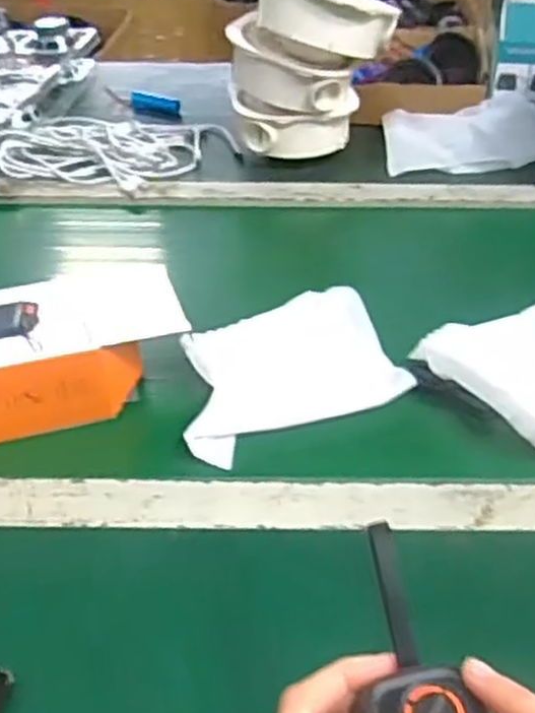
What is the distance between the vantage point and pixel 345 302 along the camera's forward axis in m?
0.647

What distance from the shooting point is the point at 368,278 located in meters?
1.007

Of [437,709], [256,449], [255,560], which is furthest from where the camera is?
[256,449]

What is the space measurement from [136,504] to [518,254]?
0.618m

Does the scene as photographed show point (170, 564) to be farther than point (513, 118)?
No

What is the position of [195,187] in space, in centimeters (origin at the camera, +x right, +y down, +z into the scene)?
(-7.9, -18.7, 86.8)

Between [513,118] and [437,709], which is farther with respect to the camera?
[513,118]

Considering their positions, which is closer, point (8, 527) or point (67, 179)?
point (8, 527)

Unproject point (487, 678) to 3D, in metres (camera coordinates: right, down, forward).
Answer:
(0.079, 0.116, 0.273)

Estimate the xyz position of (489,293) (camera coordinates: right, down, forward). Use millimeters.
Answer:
(279, -80, 960)

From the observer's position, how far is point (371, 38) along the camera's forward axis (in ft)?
2.601

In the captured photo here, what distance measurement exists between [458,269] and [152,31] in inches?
49.41

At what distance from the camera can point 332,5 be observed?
0.733 meters

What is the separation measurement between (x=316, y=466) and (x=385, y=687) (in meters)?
0.369

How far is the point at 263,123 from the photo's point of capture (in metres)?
0.854

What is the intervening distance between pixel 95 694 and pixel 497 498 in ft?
0.848

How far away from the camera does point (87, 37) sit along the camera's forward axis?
3.742ft

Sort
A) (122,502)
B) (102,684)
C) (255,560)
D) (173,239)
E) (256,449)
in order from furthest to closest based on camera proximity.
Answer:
1. (173,239)
2. (256,449)
3. (122,502)
4. (255,560)
5. (102,684)

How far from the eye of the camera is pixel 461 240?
3.120ft

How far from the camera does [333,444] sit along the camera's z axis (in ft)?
2.096

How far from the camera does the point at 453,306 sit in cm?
98.8

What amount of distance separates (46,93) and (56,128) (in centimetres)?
12.3

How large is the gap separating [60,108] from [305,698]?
0.909 m
